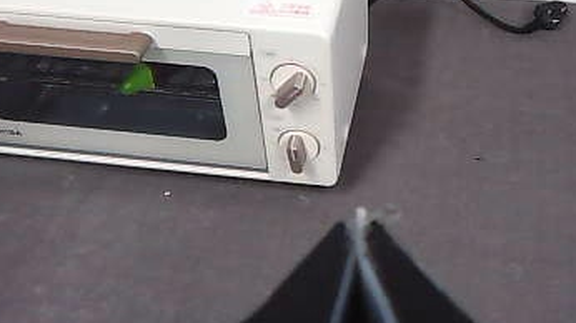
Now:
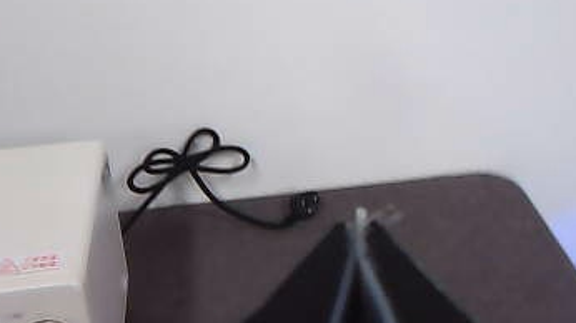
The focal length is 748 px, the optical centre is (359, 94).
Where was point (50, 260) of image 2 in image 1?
[305, 9]
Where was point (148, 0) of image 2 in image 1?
out of view
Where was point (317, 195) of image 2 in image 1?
[565, 7]
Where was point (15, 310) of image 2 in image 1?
[269, 48]
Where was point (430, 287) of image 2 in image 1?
on the gripper
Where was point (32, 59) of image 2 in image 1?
out of view
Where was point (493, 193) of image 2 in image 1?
out of view
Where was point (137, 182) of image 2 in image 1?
out of view
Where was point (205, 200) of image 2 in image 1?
out of view
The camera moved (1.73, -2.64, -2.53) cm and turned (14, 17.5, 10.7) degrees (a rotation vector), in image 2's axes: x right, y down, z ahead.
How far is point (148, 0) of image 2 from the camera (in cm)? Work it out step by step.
In image 1: out of view, so can't triangulate
Depth by eye: about 84.0 cm
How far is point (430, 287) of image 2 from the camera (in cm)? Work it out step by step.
In image 1: it moves with the camera, so can't triangulate
Depth by eye: about 10.4 cm
